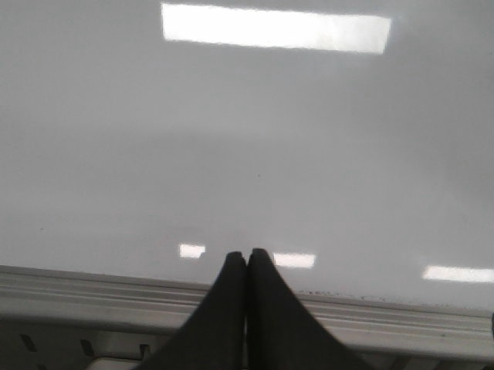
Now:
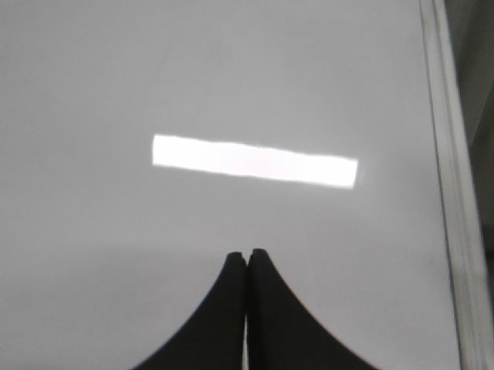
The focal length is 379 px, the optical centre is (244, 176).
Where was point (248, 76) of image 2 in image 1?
out of view
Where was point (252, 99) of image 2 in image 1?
out of view
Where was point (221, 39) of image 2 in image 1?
out of view
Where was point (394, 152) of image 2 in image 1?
out of view
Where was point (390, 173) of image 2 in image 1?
out of view
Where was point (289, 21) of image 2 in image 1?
out of view
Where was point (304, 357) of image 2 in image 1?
on the gripper
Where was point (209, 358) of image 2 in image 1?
on the gripper
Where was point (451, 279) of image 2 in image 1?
out of view
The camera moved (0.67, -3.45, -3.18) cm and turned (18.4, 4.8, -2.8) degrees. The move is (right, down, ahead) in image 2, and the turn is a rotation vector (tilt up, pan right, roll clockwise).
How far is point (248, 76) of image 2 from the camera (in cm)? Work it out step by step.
Same point in image 1: out of view, so can't triangulate
Depth: about 38.9 cm
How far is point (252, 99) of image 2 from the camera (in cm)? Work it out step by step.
Same point in image 1: out of view, so can't triangulate
Depth: about 37.7 cm
